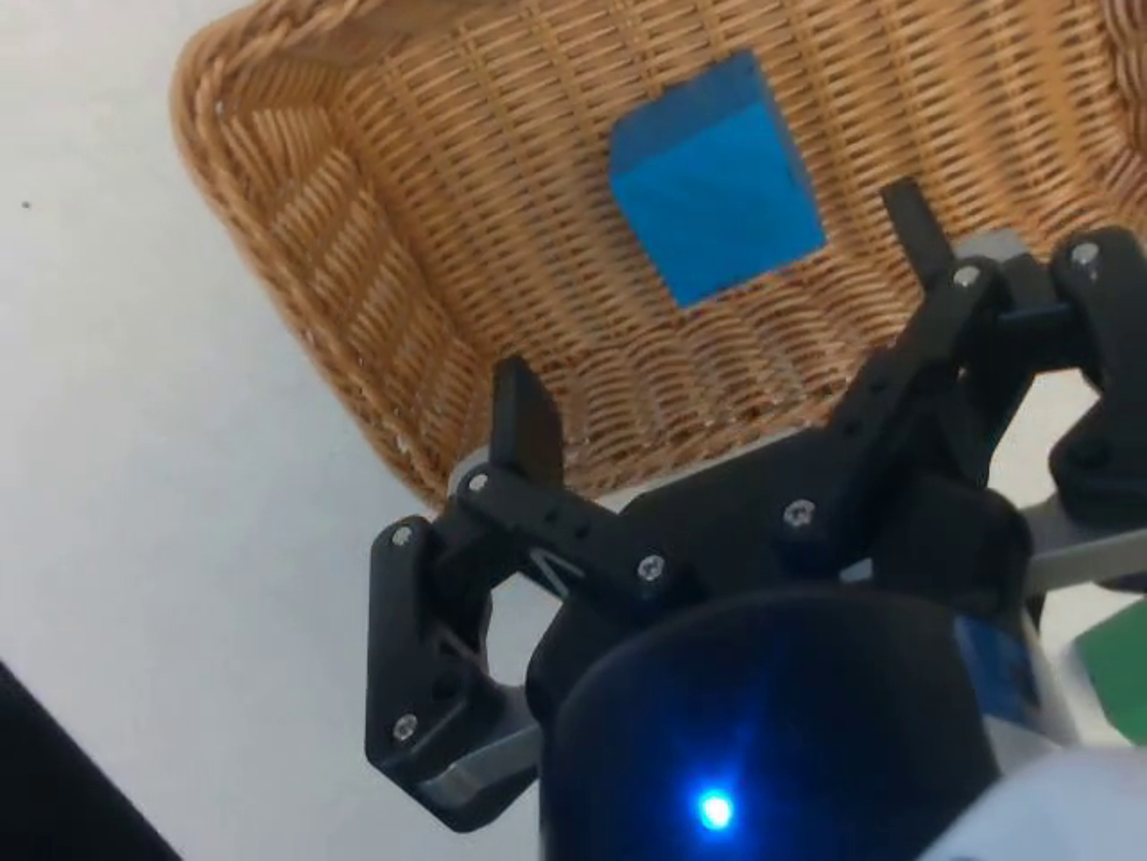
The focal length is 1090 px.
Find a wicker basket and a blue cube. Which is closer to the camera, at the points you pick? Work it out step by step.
Wicker basket: pixel (341, 269), depth ≈ 37.1 cm
Blue cube: pixel (715, 178), depth ≈ 32.1 cm
Compare the depths: 32.1 < 37.1
Answer: blue cube
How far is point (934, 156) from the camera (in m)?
0.369
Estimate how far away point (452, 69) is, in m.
0.362
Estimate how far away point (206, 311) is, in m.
0.435
